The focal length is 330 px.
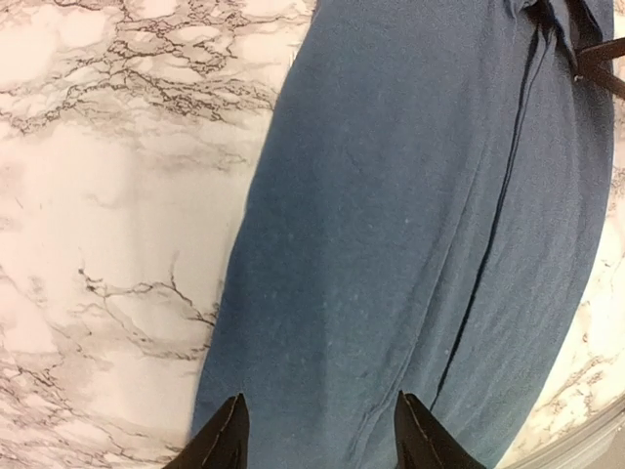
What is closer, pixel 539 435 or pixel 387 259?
pixel 387 259

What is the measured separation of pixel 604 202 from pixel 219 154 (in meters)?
0.29

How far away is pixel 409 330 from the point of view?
180 mm

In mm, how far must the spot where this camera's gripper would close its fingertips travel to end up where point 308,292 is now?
75

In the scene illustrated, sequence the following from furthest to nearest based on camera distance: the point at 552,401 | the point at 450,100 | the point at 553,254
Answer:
1. the point at 552,401
2. the point at 553,254
3. the point at 450,100

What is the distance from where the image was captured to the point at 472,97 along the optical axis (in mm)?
166

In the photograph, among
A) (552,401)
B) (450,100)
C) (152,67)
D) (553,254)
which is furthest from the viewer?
(552,401)

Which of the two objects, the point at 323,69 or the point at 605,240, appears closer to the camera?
the point at 323,69

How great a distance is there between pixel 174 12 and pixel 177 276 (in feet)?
0.44

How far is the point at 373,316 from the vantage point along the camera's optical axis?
0.17m

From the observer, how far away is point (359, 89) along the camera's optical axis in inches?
5.90

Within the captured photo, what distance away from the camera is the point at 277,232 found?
0.15 metres

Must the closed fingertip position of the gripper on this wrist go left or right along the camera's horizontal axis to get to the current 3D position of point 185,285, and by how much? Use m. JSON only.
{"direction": "left", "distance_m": 0.067}

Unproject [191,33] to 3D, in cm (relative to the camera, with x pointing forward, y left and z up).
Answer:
(13.3, 6.3, 10.3)

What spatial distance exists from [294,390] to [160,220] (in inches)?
4.54

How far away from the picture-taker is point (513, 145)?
176mm

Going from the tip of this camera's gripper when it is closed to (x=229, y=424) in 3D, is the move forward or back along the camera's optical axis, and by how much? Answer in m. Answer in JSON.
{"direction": "back", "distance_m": 0.019}

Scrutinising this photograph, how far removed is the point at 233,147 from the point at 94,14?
11.5 centimetres

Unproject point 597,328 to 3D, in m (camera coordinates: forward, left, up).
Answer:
(0.227, -0.263, -0.083)

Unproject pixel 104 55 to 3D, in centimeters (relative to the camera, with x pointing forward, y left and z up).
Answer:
(12.5, 11.0, 9.5)

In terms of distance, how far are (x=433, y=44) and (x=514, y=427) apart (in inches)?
11.84

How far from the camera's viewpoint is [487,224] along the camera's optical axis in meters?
0.18

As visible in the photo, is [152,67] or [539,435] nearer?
[152,67]

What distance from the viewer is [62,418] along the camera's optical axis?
0.15 m

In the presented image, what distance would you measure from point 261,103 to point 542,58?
0.20 metres

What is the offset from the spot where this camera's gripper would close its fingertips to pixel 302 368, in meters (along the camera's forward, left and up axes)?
(0.077, 0.010, -0.016)

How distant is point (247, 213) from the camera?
0.15 metres
